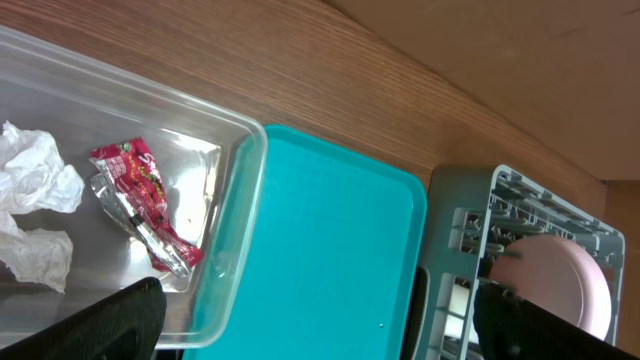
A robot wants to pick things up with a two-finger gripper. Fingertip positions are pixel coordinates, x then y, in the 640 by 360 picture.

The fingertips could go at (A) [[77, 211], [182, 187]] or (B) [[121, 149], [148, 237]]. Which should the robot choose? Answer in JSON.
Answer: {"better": "A", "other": "too_narrow"}

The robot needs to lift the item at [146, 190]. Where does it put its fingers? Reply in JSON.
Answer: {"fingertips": [[97, 217], [173, 197]]}

